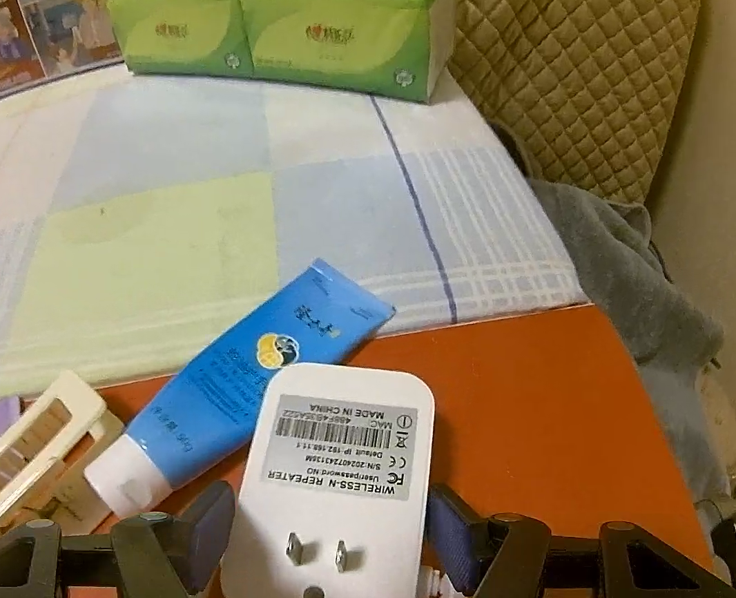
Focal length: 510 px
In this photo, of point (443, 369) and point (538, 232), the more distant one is point (538, 232).
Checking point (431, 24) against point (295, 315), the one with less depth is point (295, 315).
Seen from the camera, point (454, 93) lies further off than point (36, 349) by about 13.6 cm.
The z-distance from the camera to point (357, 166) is 29.7 cm.
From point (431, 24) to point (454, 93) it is 6.8 cm.
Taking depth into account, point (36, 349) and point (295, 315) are 13.4 cm apart.
